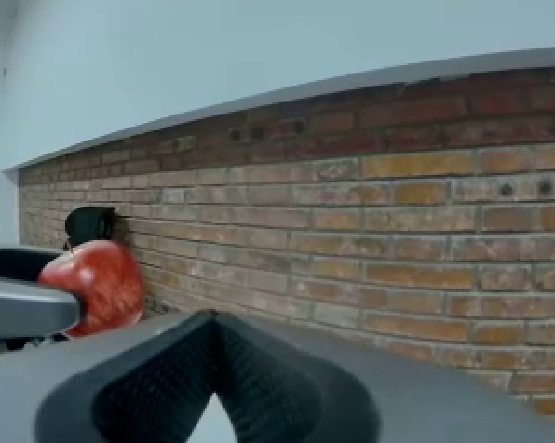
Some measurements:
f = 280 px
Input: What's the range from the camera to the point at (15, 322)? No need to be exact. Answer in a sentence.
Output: From where the picture was taken, the point at (15, 322) is about 123 millimetres away.
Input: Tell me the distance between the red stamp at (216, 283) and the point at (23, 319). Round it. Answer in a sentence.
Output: I don't see the red stamp anywhere in the frame.
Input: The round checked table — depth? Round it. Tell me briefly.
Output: There isn't a round checked table in this view.
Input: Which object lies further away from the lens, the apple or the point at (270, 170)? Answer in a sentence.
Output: Comparing how far the apple and the point at (270, 170) are from the camera, the farther is the point at (270, 170).
